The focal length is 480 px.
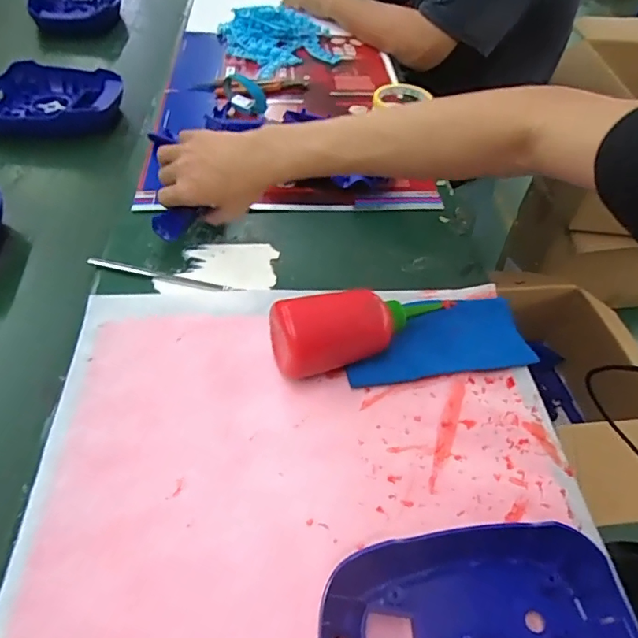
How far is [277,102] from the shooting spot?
0.748 meters

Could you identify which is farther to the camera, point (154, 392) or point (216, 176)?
point (216, 176)

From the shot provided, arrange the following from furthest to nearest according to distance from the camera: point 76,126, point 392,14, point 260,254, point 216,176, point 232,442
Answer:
point 392,14 → point 76,126 → point 260,254 → point 216,176 → point 232,442

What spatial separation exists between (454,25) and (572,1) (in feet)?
0.893

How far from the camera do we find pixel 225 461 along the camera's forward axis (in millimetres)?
359

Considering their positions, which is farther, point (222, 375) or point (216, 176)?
point (216, 176)

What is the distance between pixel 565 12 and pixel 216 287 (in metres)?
0.911

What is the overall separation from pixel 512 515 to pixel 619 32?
1.436m

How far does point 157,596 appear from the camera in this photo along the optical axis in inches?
11.48

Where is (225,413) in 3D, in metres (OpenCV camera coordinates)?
(-0.076, 0.077, 0.387)

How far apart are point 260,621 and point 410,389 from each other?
0.209 meters

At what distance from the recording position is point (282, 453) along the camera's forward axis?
36.7cm

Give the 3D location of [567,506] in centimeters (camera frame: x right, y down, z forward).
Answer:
(18.1, 13.7, 35.0)

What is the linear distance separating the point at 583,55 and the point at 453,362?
118.1 centimetres

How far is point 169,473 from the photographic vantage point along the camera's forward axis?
34.8 centimetres

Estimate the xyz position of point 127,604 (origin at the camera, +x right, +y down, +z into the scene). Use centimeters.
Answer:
(-11.6, 17.3, 28.5)

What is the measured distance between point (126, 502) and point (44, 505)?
0.180 ft

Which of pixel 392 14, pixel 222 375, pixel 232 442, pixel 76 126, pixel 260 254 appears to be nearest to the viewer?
pixel 232 442

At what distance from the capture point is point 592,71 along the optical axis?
1.236 meters

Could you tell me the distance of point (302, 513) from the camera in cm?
33.7

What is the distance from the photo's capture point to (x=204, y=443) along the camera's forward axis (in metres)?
0.368

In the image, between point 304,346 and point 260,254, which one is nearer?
point 304,346

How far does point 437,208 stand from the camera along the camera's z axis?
0.600 m
